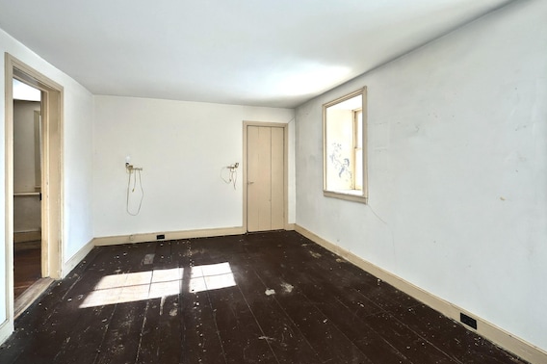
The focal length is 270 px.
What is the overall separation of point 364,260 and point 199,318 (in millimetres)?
2044

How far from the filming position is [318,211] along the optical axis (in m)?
4.51

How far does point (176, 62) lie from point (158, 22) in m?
0.82

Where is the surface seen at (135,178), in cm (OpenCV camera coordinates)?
(-226, -5, 445)

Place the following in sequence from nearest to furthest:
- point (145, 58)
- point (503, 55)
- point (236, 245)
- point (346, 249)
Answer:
point (503, 55) < point (145, 58) < point (346, 249) < point (236, 245)

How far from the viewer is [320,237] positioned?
4.42 m

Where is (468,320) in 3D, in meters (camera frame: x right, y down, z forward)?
(1.54, 1.10, 2.14)

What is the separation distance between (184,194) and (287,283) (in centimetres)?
261

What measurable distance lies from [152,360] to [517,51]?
3.18m

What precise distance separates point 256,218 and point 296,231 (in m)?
0.81

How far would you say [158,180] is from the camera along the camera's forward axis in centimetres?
457

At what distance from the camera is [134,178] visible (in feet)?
14.6

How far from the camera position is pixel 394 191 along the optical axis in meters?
2.90

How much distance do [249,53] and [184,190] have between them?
2.78 m

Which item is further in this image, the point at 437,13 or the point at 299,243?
the point at 299,243

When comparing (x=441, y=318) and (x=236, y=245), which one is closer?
(x=441, y=318)

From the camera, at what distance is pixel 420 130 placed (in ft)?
8.54

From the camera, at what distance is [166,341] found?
6.46 feet

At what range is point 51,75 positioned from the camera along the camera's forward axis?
2.96m

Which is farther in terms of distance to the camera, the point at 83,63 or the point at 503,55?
the point at 83,63

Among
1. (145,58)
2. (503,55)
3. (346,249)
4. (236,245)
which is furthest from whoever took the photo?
(236,245)

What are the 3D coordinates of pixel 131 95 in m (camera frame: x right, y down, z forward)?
(-2.23, -1.34, 4.31)

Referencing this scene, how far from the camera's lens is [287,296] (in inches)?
104
